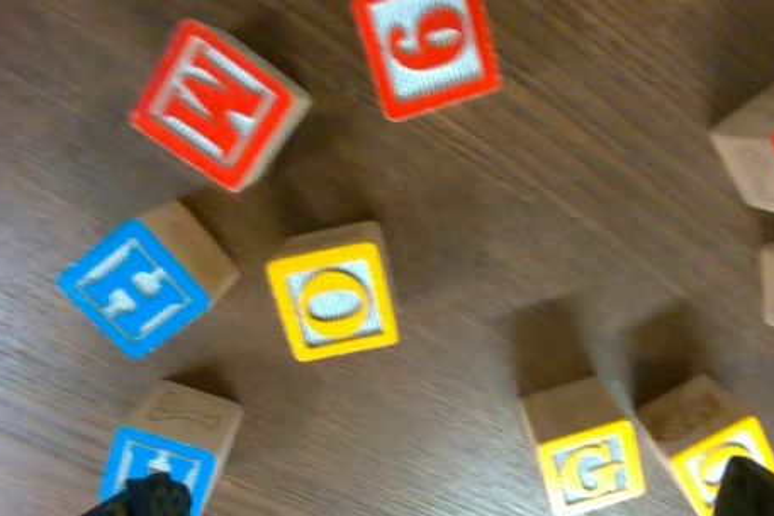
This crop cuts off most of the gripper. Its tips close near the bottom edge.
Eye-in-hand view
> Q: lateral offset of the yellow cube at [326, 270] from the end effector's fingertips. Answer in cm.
From here, 2.9 centimetres left.
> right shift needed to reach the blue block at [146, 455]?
no
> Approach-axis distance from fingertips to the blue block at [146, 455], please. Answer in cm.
5.7 centimetres from the fingertips.
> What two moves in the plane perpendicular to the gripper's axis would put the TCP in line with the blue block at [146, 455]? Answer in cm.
It's 8.6 centimetres left and 4.1 centimetres down.
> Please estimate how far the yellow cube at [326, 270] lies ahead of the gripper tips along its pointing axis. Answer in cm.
The yellow cube at [326, 270] is 6.7 centimetres ahead.
